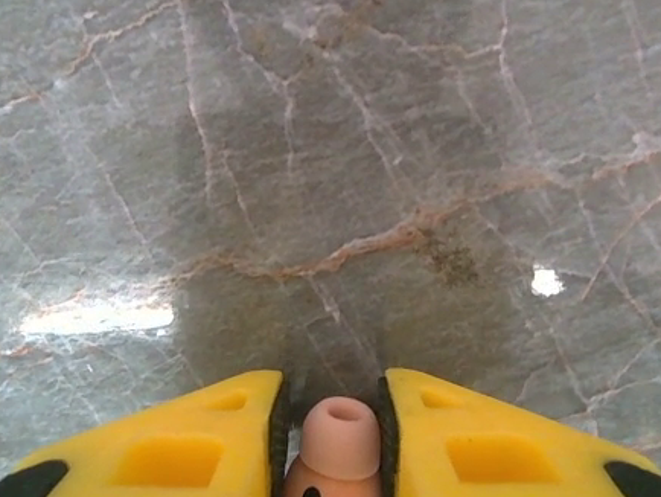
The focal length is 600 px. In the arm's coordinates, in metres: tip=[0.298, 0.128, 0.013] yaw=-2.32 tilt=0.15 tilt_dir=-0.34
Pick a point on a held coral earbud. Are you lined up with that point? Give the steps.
Held coral earbud: at (338, 450)
Going straight down, the gripper lands at: (335, 396)
Gap right in the image: about 0.001 m
Gap up in the image: about -0.001 m
Image right, in the arm's axes = (cos(yaw), sin(yaw)) = (cos(-2.32), sin(-2.32)) = (-0.681, -0.732)
Image up, in the arm's axes = (-sin(yaw), cos(yaw)) = (0.732, -0.681)
Move = gap right * image right + gap up * image up = 0.001 * (-0.681, -0.732) + (-0.001) * (0.732, -0.681) = (-0.001, 0.000) m
Goal = tip + move = (0.298, 0.128) + (-0.001, 0.000) = (0.297, 0.128) m
Length of the move = sqrt((-0.001)^2 + 0.000^2) = 0.001 m
Lined up (within 0.02 m)? 0.001 < 0.02, so yes
